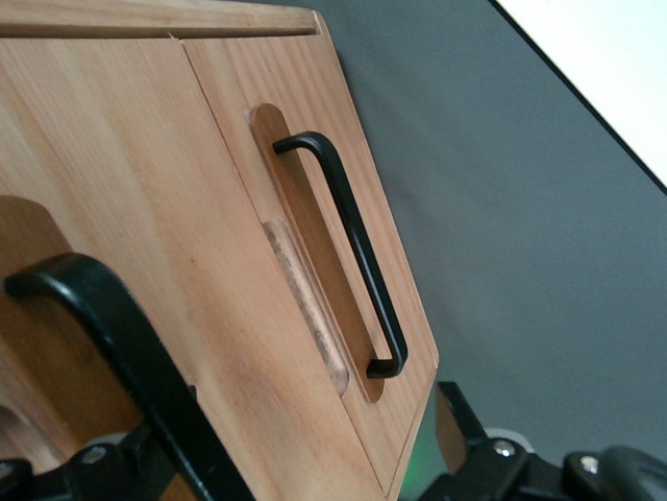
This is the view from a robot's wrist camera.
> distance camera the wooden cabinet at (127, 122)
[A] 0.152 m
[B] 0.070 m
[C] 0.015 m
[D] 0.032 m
A
